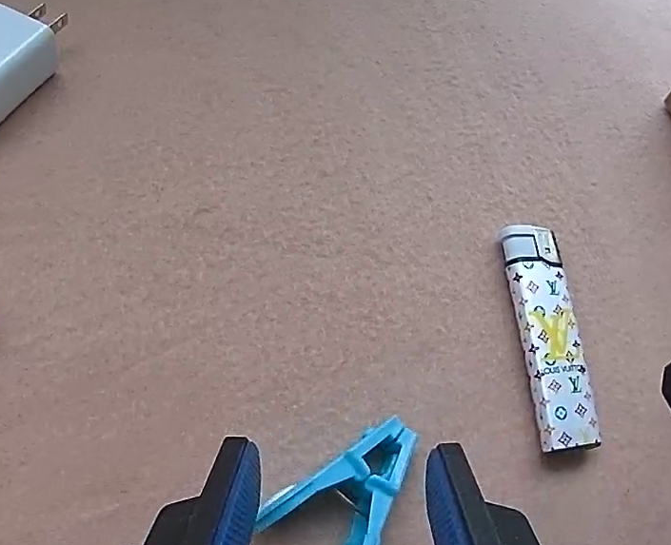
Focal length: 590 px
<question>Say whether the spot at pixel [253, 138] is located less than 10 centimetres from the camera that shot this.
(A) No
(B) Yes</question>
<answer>A</answer>
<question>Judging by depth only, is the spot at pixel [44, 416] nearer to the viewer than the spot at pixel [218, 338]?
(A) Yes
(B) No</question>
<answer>A</answer>
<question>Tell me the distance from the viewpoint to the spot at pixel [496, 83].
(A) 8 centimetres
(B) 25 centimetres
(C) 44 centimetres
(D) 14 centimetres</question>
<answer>B</answer>
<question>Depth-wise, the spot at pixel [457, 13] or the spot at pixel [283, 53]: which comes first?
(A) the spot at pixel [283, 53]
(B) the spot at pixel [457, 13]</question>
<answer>A</answer>
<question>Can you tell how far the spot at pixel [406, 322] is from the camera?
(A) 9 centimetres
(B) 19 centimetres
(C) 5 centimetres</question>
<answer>B</answer>
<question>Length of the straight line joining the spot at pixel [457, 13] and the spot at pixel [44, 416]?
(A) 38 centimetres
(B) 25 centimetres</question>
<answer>B</answer>
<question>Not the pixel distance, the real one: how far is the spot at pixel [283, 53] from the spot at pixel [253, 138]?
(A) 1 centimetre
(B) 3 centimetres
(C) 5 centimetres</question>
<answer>C</answer>
